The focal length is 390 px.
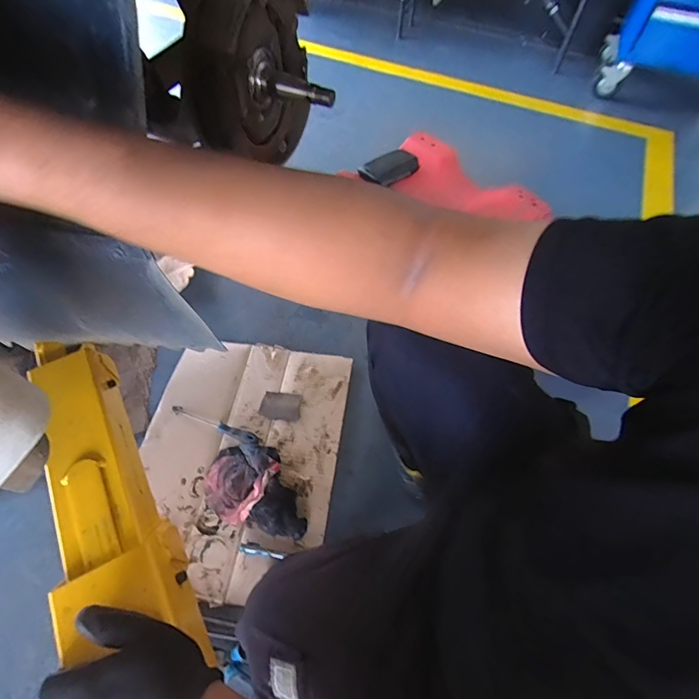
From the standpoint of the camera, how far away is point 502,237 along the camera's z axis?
10.31 inches

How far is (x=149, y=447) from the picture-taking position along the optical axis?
0.874m

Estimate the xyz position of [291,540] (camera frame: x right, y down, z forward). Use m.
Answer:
(-0.119, 0.394, 0.806)

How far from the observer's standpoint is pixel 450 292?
0.255 meters

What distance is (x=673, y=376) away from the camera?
24.9 centimetres

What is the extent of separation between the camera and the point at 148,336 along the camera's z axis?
52.1cm

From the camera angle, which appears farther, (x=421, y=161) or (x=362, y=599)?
(x=421, y=161)

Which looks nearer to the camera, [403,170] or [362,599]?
[362,599]

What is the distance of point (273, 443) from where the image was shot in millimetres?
909

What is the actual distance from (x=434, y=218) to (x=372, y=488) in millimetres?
725

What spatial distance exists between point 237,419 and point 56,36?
78.3 centimetres

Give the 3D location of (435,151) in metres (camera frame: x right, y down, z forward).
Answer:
(0.300, -0.690, 1.365)

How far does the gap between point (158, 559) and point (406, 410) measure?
34.2cm

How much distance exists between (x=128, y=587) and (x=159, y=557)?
0.128 ft

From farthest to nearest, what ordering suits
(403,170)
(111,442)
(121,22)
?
(403,170) → (111,442) → (121,22)

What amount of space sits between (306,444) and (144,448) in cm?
35.9

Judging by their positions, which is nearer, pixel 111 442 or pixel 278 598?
pixel 111 442

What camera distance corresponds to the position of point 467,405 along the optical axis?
0.489 m

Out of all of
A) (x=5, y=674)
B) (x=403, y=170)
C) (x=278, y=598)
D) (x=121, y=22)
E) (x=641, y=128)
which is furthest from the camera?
(x=641, y=128)

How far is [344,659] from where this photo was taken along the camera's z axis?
46.6 cm

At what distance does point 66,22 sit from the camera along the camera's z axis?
0.258m

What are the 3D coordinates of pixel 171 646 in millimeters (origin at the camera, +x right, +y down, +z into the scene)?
(-155, 258, 339)

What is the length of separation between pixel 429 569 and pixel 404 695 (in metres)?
0.124
